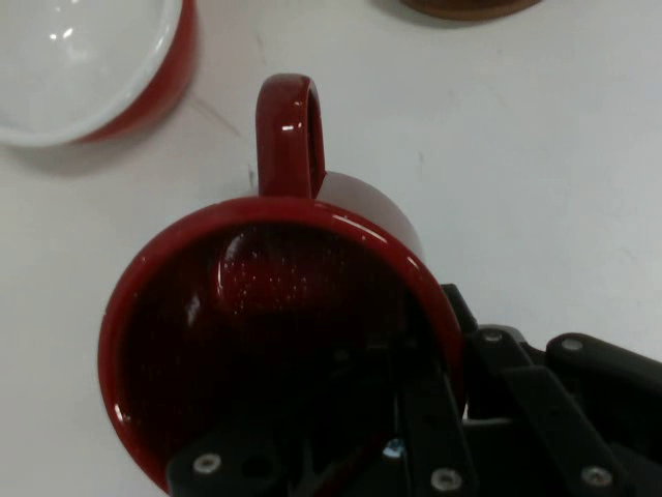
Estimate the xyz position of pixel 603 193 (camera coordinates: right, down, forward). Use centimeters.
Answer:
(13.2, -2.6, 30.6)

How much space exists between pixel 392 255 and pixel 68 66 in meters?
0.29

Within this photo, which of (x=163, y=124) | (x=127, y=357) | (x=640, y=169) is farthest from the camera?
(x=163, y=124)

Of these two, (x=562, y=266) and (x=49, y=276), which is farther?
(x=49, y=276)

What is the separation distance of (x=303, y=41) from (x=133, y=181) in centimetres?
12.9

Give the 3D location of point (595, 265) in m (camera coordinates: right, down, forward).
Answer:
(0.127, 0.009, 0.304)

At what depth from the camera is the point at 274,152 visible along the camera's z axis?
0.535 ft

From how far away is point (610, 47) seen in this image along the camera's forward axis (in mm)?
310

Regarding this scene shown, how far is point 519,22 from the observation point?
0.32 metres

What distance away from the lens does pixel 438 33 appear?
0.33 metres

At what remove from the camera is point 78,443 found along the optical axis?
368 mm

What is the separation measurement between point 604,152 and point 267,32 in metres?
0.19

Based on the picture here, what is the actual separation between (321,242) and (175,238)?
0.220 feet

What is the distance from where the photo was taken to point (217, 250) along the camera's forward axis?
209 mm

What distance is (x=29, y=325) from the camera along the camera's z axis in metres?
0.38

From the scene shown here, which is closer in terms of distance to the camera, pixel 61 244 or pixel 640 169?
pixel 640 169

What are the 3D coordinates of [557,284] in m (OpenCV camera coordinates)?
(0.110, 0.018, 0.307)

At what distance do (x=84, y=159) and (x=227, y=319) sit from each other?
21.8 centimetres

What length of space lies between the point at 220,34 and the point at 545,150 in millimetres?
195

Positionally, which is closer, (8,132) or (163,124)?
(8,132)

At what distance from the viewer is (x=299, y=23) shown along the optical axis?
0.35m

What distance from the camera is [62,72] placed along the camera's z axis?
36.5cm

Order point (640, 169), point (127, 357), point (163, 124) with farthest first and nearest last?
1. point (163, 124)
2. point (640, 169)
3. point (127, 357)
